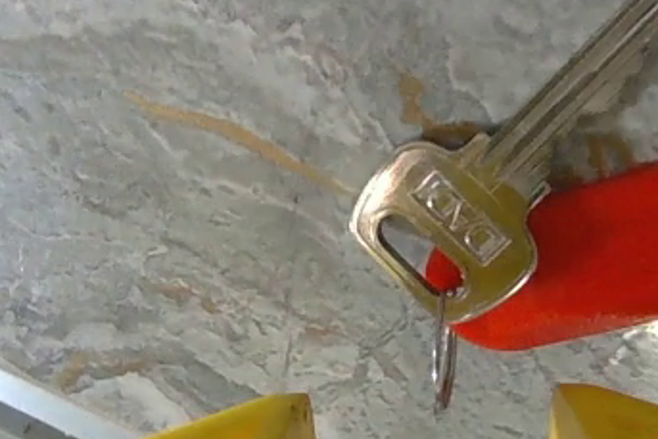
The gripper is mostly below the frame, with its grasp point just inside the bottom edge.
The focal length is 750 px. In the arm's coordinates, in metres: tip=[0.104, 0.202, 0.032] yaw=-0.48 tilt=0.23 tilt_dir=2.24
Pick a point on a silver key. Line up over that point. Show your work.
Silver key: pixel (503, 184)
Going straight down, the gripper lands at: (456, 346)
Gap right in the picture ≈ 0.006 m
Gap up in the picture ≈ 0.026 m
Picture right, in the arm's axes = (cos(yaw), sin(yaw)) = (cos(-0.48), sin(-0.48)) = (0.887, -0.462)
Picture up, in the arm's axes = (-sin(yaw), cos(yaw)) = (0.462, 0.887)
Move = gap right × picture right + gap up × picture up = 0.006 × (0.887, -0.462) + 0.026 × (0.462, 0.887) = (0.017, 0.020) m
New position = tip + move = (0.104, 0.202) + (0.017, 0.020) = (0.121, 0.222) m
Distance to move = √(0.017² + 0.020²) = 0.026 m
Lined up before the move (within 0.02 m)? 0.026 ≥ 0.02, so no
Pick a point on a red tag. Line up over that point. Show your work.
Red tag: pixel (624, 246)
Going straight down, the gripper lands at: (456, 346)
Gap right in the picture ≈ 0.023 m
Gap up in the picture ≈ 0.017 m
Picture right, in the arm's axes = (cos(yaw), sin(yaw)) = (cos(-0.48), sin(-0.48)) = (0.887, -0.462)
Picture up, in the arm's axes = (-sin(yaw), cos(yaw)) = (0.462, 0.887)
Move = gap right × picture right + gap up × picture up = 0.023 × (0.887, -0.462) + 0.017 × (0.462, 0.887) = (0.028, 0.004) m
New position = tip + move = (0.104, 0.202) + (0.028, 0.004) = (0.132, 0.206) m
Distance to move = √(0.028² + 0.004²) = 0.028 m
Lined up before the move (within 0.02 m)? 0.028 ≥ 0.02, so no
